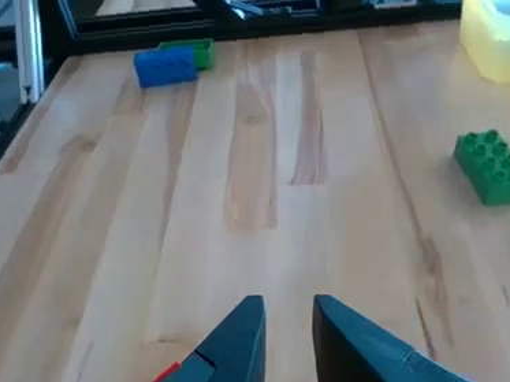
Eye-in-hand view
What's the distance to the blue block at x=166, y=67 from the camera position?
49.2 centimetres

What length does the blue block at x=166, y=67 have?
6.4 centimetres

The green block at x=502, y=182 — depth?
31.5 centimetres

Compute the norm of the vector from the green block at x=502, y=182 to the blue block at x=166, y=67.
35.9 centimetres

